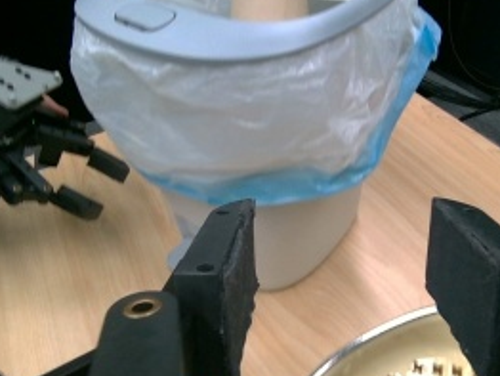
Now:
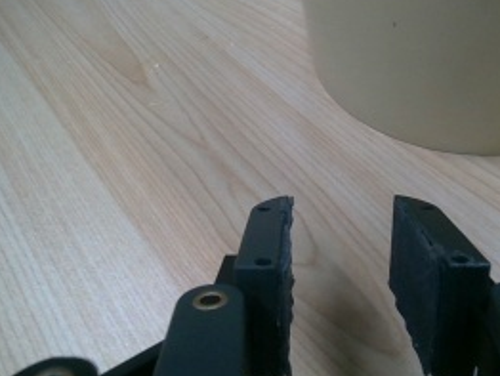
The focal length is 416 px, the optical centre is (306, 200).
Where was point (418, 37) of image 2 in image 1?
out of view
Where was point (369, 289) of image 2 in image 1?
out of view
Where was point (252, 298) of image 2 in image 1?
on the gripper
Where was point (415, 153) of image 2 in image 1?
out of view
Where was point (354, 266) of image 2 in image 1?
out of view
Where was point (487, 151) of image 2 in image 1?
out of view
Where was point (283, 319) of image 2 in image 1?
on the gripper
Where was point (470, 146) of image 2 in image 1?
out of view
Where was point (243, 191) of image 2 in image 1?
out of view
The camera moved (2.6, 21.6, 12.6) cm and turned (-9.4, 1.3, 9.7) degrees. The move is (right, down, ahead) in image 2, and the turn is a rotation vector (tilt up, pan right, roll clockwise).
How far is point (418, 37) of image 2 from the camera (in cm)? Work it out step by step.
In image 1: out of view, so can't triangulate
Depth by eye ≈ 12.0 cm
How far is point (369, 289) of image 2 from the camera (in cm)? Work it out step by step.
In image 1: out of view, so can't triangulate
Depth by eye ≈ 12.3 cm
